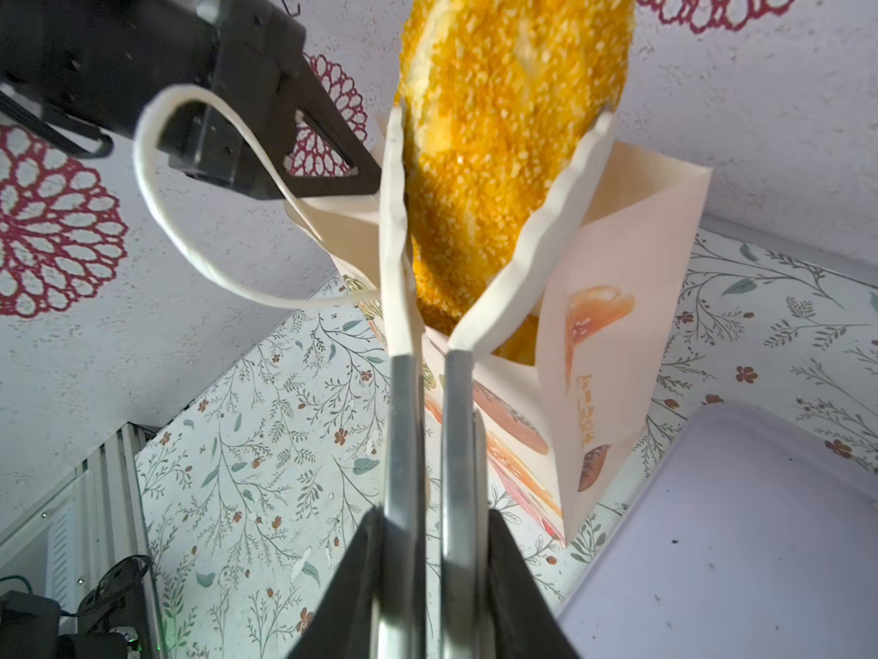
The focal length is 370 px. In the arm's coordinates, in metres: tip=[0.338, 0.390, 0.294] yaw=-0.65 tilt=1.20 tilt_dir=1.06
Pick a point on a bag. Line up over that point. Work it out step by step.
Bag: pixel (635, 286)
Where the gripper would land: (429, 531)
Gap right in the picture ≈ 0.079 m
Gap up in the picture ≈ 0.085 m
Picture right, in the arm's axes = (cos(yaw), sin(yaw)) = (cos(-0.65), sin(-0.65)) = (0.796, -0.605)
Picture up, in the arm's axes = (-sin(yaw), cos(yaw)) = (0.605, 0.796)
Move = gap right × picture right + gap up × picture up = 0.079 × (0.796, -0.605) + 0.085 × (0.605, 0.796) = (0.114, 0.020) m
New position = tip + move = (0.338, 0.390) + (0.114, 0.020) = (0.452, 0.410) m
Distance to move = √(0.114² + 0.020²) = 0.116 m
Lined up before moving (within 0.02 m)? 0.116 ≥ 0.02, so no
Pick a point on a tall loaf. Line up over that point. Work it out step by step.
Tall loaf: pixel (503, 114)
Where the gripper would land: (429, 531)
Gap right in the picture ≈ 0.040 m
Gap up in the picture ≈ 0.084 m
Picture right, in the arm's axes = (cos(yaw), sin(yaw)) = (cos(-0.65), sin(-0.65)) = (0.796, -0.605)
Picture up, in the arm's axes = (-sin(yaw), cos(yaw)) = (0.605, 0.796)
Move = gap right × picture right + gap up × picture up = 0.040 × (0.796, -0.605) + 0.084 × (0.605, 0.796) = (0.083, 0.043) m
New position = tip + move = (0.338, 0.390) + (0.083, 0.043) = (0.421, 0.433) m
Distance to move = √(0.083² + 0.043²) = 0.093 m
Lined up before moving (within 0.02 m)? 0.093 ≥ 0.02, so no
